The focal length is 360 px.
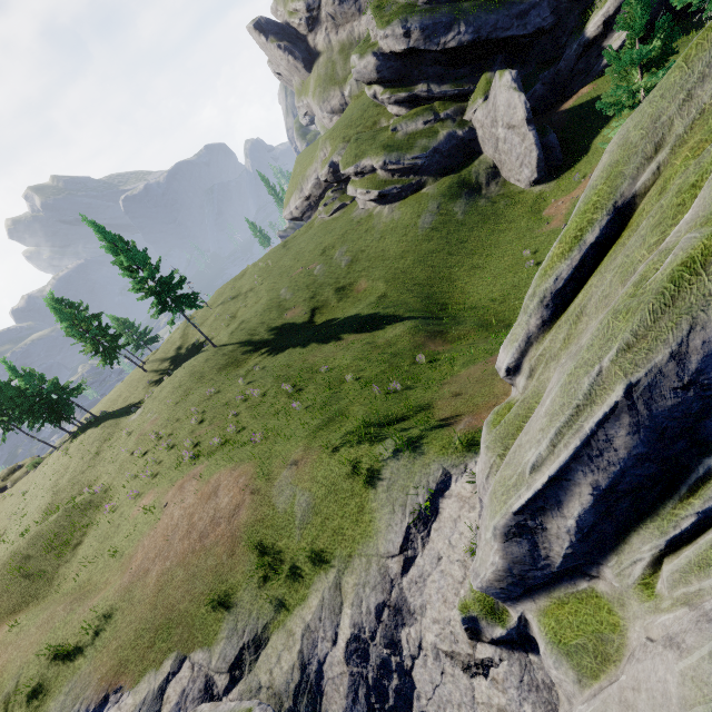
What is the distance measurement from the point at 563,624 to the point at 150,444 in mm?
29282

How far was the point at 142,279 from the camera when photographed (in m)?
31.2

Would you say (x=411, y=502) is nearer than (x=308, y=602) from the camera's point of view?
Yes

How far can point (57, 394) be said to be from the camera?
40.1 m

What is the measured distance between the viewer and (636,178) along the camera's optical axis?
15.7ft

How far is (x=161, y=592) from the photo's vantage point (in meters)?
14.5

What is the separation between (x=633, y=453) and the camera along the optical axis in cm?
429

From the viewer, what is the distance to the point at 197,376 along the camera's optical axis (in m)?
32.9

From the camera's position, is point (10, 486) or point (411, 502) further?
point (10, 486)

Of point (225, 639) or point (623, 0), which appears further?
point (623, 0)

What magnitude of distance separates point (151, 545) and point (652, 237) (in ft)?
69.4

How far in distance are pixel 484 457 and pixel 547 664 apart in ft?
11.7

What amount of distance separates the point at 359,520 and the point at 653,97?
1208 centimetres

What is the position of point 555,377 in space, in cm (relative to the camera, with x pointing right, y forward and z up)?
(286, 510, -31)

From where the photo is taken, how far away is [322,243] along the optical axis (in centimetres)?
4359

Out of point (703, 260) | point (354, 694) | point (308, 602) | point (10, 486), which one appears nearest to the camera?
point (703, 260)

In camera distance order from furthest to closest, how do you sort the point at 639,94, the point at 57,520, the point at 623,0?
1. the point at 623,0
2. the point at 57,520
3. the point at 639,94

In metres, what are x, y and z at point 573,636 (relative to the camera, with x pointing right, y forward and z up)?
(3.46, 5.66, -4.46)

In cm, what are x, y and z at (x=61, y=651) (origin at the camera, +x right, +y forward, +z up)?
(-1186, 1435, -1191)

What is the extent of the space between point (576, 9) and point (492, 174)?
13.4 m

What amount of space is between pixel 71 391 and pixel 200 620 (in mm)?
39585

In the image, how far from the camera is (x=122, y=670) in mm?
12906

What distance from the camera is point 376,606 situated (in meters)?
10.3
